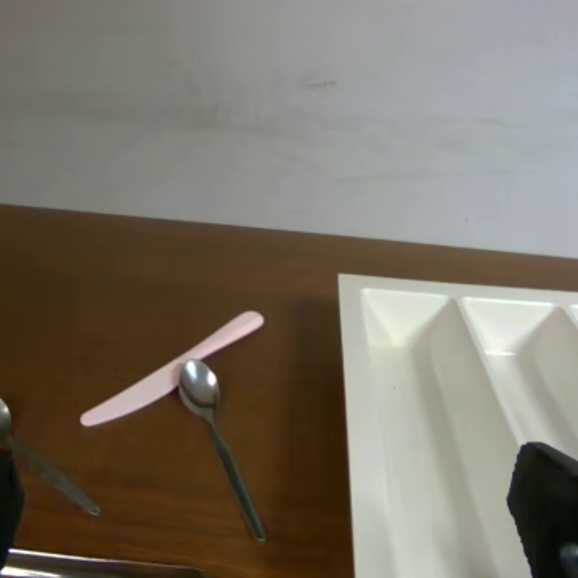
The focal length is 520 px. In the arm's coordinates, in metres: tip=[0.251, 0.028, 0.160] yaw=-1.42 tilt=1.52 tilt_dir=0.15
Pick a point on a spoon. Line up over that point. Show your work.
Spoon: pixel (198, 382)
Spot straight below the gripper: below the image
Offset right in the image ~ -0.040 m
Offset up in the image ~ 0.208 m
Image right, in the arm's axes = (cos(yaw), sin(yaw)) = (cos(-1.42), sin(-1.42)) = (0.150, -0.989)
Image up, in the arm's axes = (-sin(yaw), cos(yaw)) = (0.989, 0.150)
Move = offset right * image right + offset up * image up = -0.040 * (0.150, -0.989) + 0.208 * (0.989, 0.150) = (0.200, 0.071) m
Target = tip + move = (0.251, 0.028) + (0.200, 0.071) = (0.451, 0.099) m
Distance to move = sqrt(0.200**2 + 0.071**2) = 0.212 m
Lined up before moving (within 0.02 m)? 0.212 >= 0.02, so no
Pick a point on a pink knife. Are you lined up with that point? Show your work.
Pink knife: pixel (134, 398)
Spot straight below the gripper: below the image
Offset right in the image ~ -0.085 m
Offset up in the image ~ 0.209 m
Image right, in the arm's axes = (cos(yaw), sin(yaw)) = (cos(-1.42), sin(-1.42)) = (0.150, -0.989)
Image up, in the arm's axes = (-sin(yaw), cos(yaw)) = (0.989, 0.150)
Move = offset right * image right + offset up * image up = -0.085 * (0.150, -0.989) + 0.209 * (0.989, 0.150) = (0.194, 0.115) m
Target = tip + move = (0.251, 0.028) + (0.194, 0.115) = (0.445, 0.143) m
Distance to move = sqrt(0.194**2 + 0.115**2) = 0.226 m
Lined up (within 0.02 m)? 0.226 >= 0.02, so no
